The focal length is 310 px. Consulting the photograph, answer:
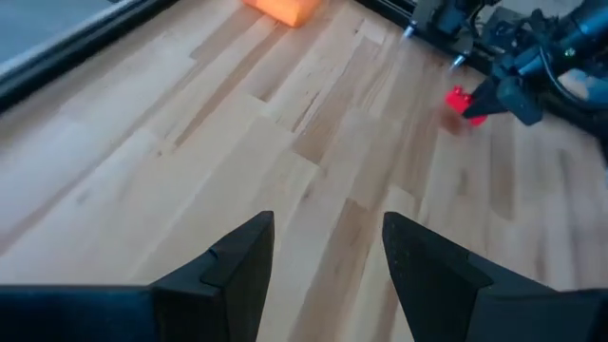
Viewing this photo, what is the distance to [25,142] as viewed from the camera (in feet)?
0.881

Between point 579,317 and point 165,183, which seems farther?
point 165,183

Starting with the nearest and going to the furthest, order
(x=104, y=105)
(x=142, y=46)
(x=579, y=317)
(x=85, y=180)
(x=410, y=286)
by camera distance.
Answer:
(x=579, y=317) → (x=410, y=286) → (x=85, y=180) → (x=104, y=105) → (x=142, y=46)

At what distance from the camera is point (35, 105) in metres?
0.287

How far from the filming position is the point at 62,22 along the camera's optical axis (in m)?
0.331

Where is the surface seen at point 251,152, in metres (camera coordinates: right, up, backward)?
(-0.059, 0.023, -0.334)

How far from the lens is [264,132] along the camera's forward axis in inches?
13.88

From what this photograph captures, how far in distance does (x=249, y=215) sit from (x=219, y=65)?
7.95 inches

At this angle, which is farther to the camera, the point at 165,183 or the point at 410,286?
the point at 165,183

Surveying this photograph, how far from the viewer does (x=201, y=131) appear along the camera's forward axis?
32.8 cm

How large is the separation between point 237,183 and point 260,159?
4.0 cm

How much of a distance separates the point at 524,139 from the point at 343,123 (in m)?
0.329

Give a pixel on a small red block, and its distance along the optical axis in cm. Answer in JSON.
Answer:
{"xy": [460, 101], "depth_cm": 45.5}

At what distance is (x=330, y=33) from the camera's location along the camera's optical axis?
1.598 ft

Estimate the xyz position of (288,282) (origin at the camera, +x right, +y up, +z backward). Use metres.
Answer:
(-0.016, -0.098, -0.278)

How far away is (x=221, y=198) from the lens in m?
0.299

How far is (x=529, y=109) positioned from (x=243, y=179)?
36.1cm

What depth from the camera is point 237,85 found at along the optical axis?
1.232 ft
